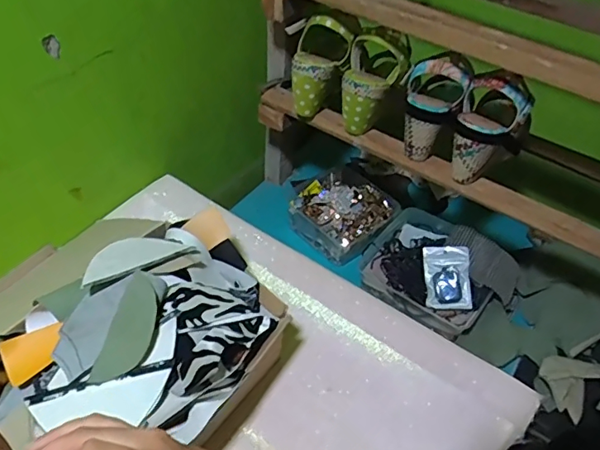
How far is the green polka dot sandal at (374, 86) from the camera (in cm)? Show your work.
Edges: (389, 28), (355, 135)
Physical span: about 15.7 cm
Apparent span = sqrt((389 - 355)^2 + (135 - 28)^2) = 112 px
Focal length: about 520 px
Distance from the camera = focal length * physical span / apparent span = 520 * 15.7 / 112 = 72.9 cm
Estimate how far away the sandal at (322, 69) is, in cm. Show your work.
Edges: (336, 19), (296, 114)
Physical span: about 15.2 cm
Apparent span = sqrt((336 - 296)^2 + (114 - 19)^2) = 103 px
Distance from the camera = focal length * physical span / apparent span = 520 * 15.2 / 103 = 76.7 cm
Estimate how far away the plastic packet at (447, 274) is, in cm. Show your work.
Edges: (447, 245), (447, 309)
Physical span: about 10.1 cm
Apparent span = 309 - 245 = 64 px
Distance from the camera = focal length * physical span / apparent span = 520 * 10.1 / 64 = 82.1 cm
